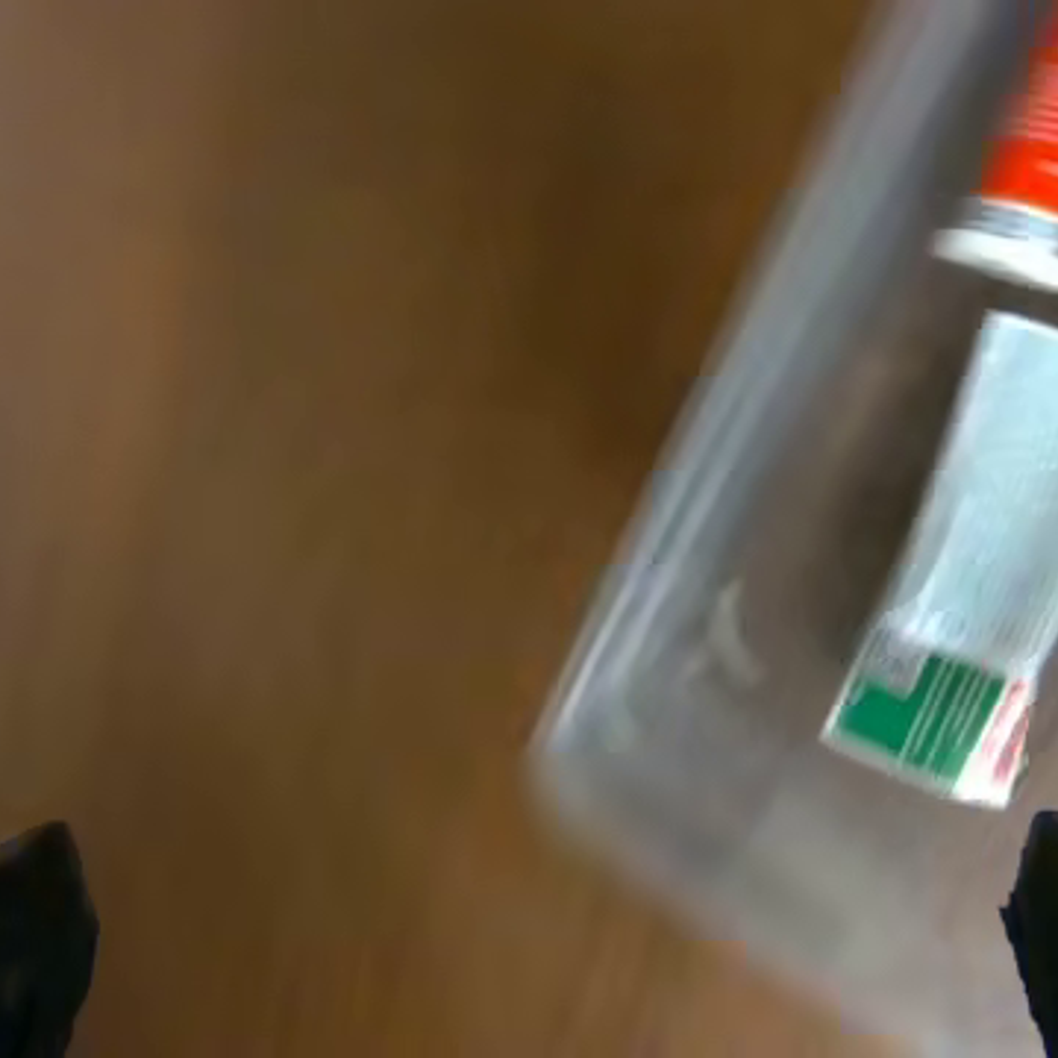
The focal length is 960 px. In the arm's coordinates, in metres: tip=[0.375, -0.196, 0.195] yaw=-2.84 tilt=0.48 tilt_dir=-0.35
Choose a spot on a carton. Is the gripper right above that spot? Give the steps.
Carton: at (1006, 559)
Going straight down, the gripper lands at: (826, 533)
Error right in the image ≈ 0.049 m
Error up in the image ≈ 0.002 m
Image right, in the arm's axes = (cos(yaw), sin(yaw)) = (cos(-2.84), sin(-2.84)) = (-0.955, -0.297)
Image up, in the arm's axes = (-sin(yaw), cos(yaw)) = (0.297, -0.955)
Move = error right · image right + error up · image up = 0.049 · (-0.955, -0.297) + 0.002 · (0.297, -0.955) = (-0.046, -0.016) m
New position = tip + move = (0.375, -0.196) + (-0.046, -0.016) = (0.329, -0.212) m
Length of the move = √((-0.046)² + (-0.016)²) = 0.049 m
Lined up (within 0.02 m)? 0.049 ≥ 0.02, so no
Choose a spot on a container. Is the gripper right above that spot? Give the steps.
Container: at (712, 662)
Going straight down, the gripper lands at: (826, 533)
Error right in the image ≈ -0.034 m
Error up in the image ≈ -0.045 m
Image right, in the arm's axes = (cos(yaw), sin(yaw)) = (cos(-2.84), sin(-2.84)) = (-0.955, -0.297)
Image up, in the arm's axes = (-sin(yaw), cos(yaw)) = (0.297, -0.955)
Move = error right · image right + error up · image up = -0.034 · (-0.955, -0.297) + (-0.045) · (0.297, -0.955) = (0.019, 0.053) m
New position = tip + move = (0.375, -0.196) + (0.019, 0.053) = (0.394, -0.143) m
Length of the move = √(0.019² + 0.053²) = 0.056 m
Lined up (within 0.02 m)? 0.056 ≥ 0.02, so no
